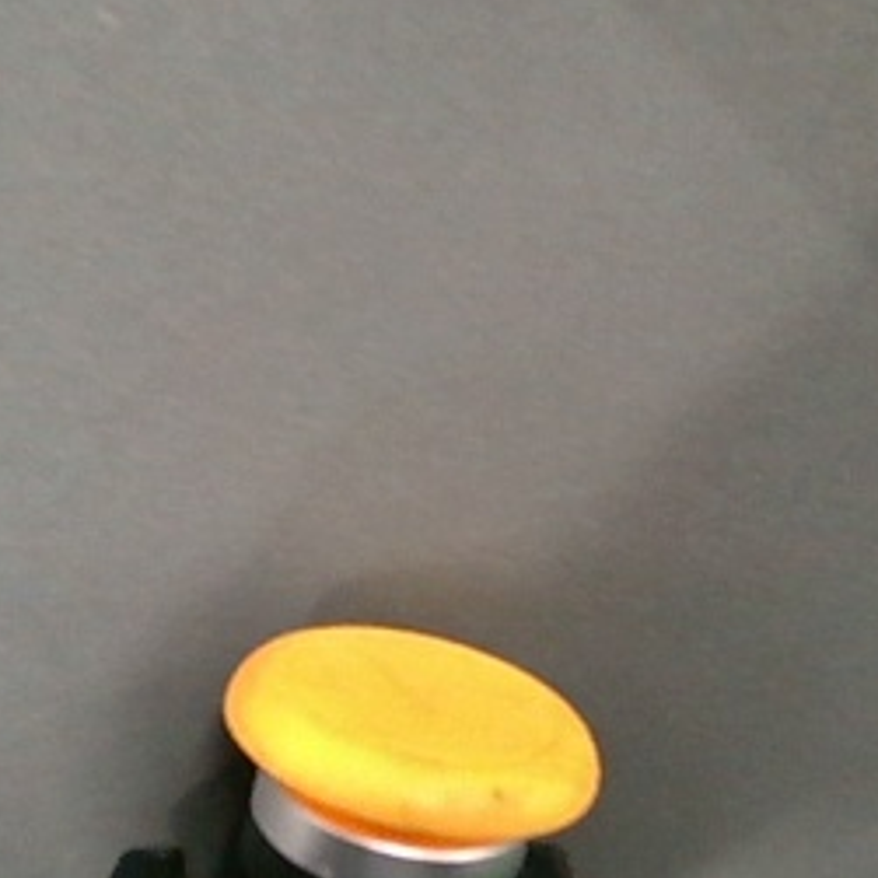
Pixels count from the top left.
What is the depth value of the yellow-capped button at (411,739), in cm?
Looks like 13.6 centimeters.

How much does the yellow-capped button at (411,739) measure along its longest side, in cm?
around 4.0 centimeters

